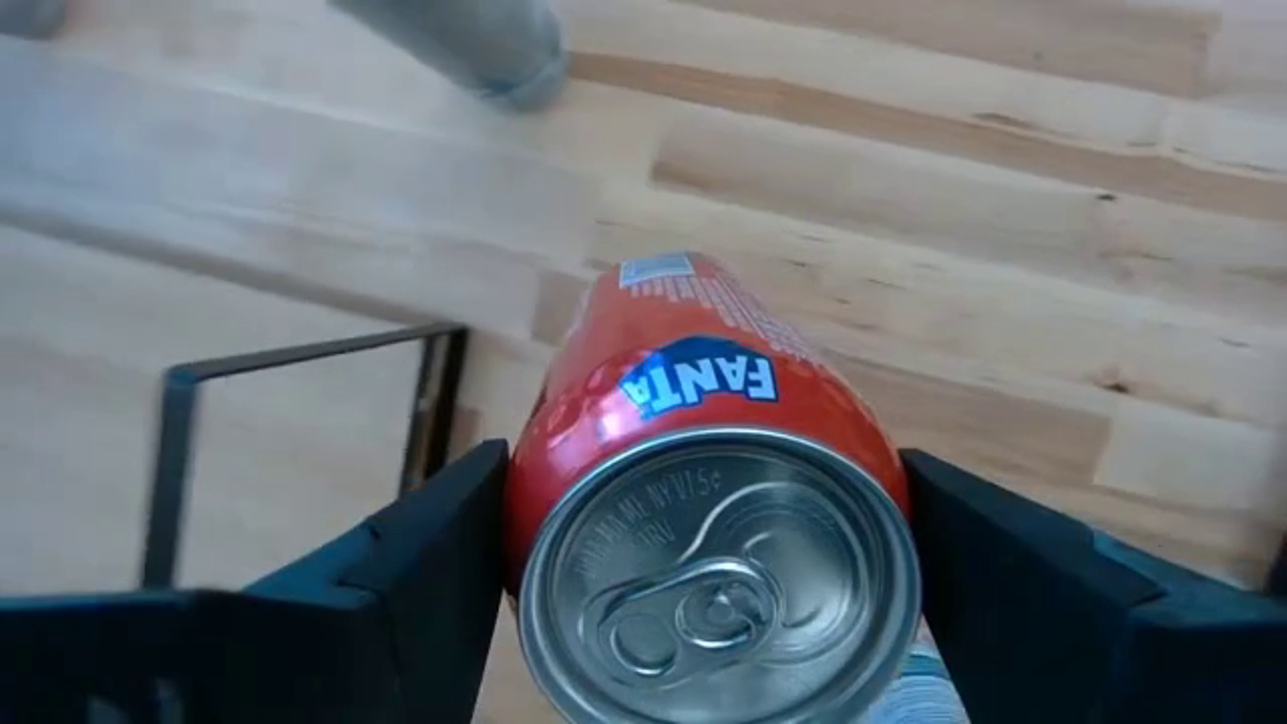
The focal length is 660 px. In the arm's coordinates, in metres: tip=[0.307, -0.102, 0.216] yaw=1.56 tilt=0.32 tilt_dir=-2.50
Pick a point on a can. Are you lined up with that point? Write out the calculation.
Can: at (712, 582)
Going straight down, the gripper lands at: (718, 476)
Error right in the image: about 0.002 m
Error up in the image: about -0.007 m
Image right, in the arm's axes = (cos(yaw), sin(yaw)) = (cos(1.56), sin(1.56)) = (0.011, 1.000)
Image up, in the arm's axes = (-sin(yaw), cos(yaw)) = (-1.000, 0.011)
Move = error right * image right + error up * image up = 0.002 * (0.011, 1.000) + (-0.007) * (-1.000, 0.011) = (0.007, 0.002) m
Goal = tip + move = (0.307, -0.102) + (0.007, 0.002) = (0.314, -0.100) m
Length of the move = sqrt(0.007^2 + 0.002^2) = 0.007 m
Lined up (within 0.02 m)? 0.007 < 0.02, so yes
